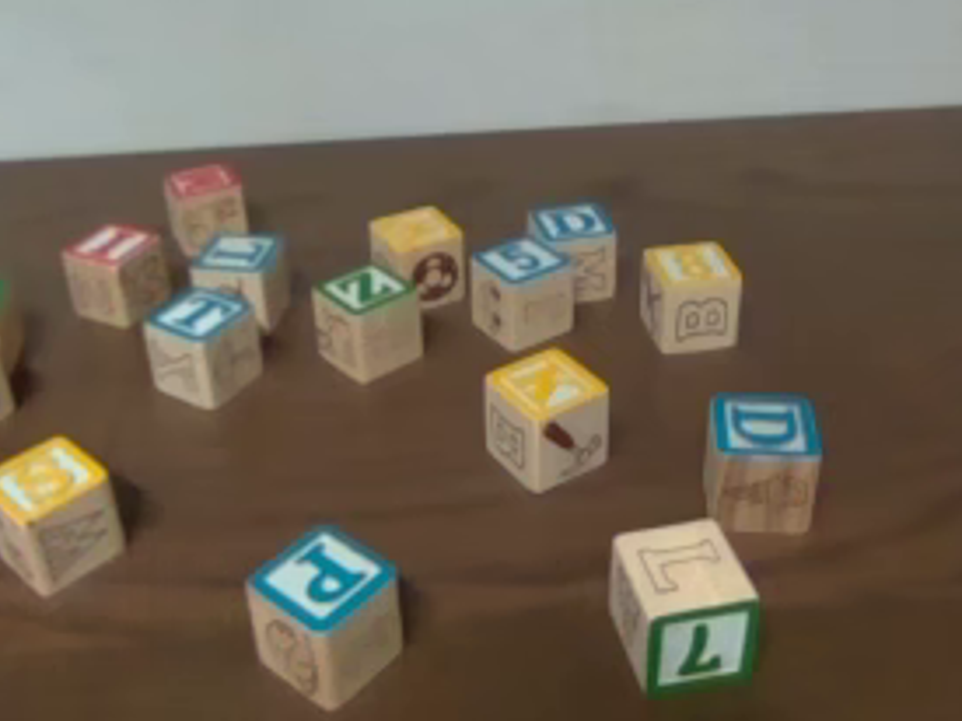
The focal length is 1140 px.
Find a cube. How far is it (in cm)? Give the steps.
Location: (680, 593)
Endpoints: (670, 525), (697, 687)
Size in pixels = sqrt((697 - 670)**2 + (687 - 525)**2) = 164 px
Physical size ~ 4.2 cm
Distance from the camera = focal length * physical size / size in pixels = 1140 * 4.2 / 164 = 29.2 cm
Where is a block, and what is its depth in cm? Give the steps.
Location: (323, 589)
Endpoints: (268, 668), (384, 561)
Size in pixels = sqrt((384 - 268)**2 + (668 - 561)**2) = 158 px
Physical size ~ 4.4 cm
Distance from the camera = focal length * physical size / size in pixels = 1140 * 4.4 / 158 = 31.7 cm
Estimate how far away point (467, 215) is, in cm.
54.5
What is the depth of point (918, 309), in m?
0.46
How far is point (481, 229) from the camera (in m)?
0.53
